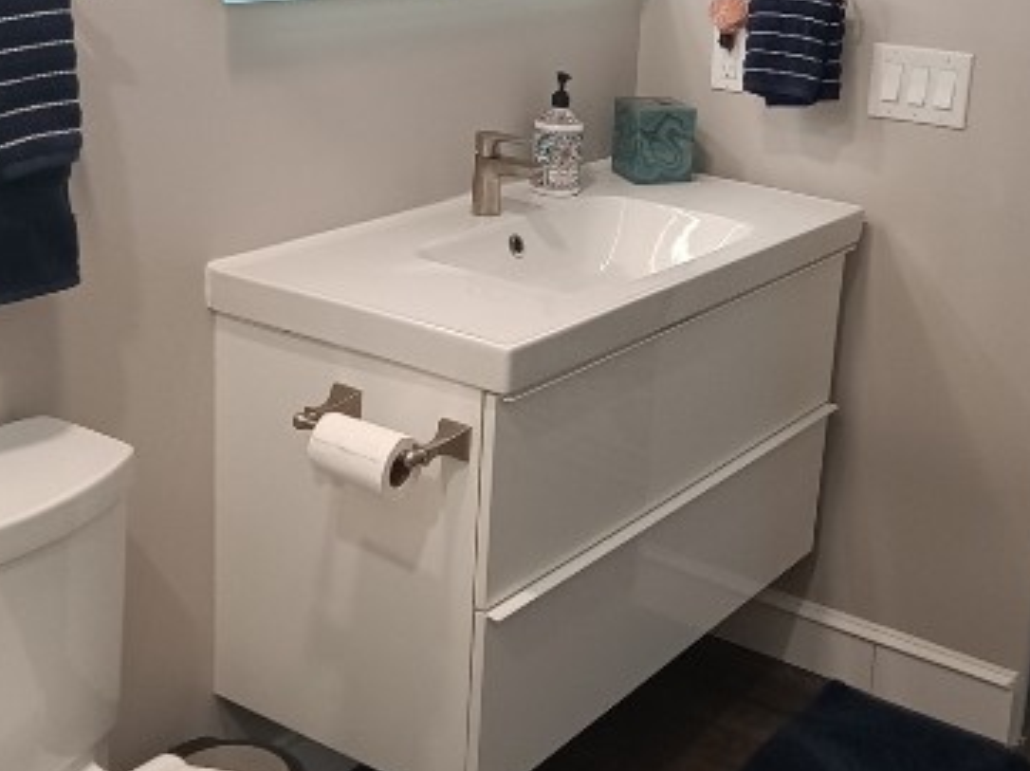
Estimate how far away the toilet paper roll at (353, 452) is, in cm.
185.5
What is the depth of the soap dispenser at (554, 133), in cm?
251.4
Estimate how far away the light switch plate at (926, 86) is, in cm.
256.8
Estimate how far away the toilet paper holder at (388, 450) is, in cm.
186.1
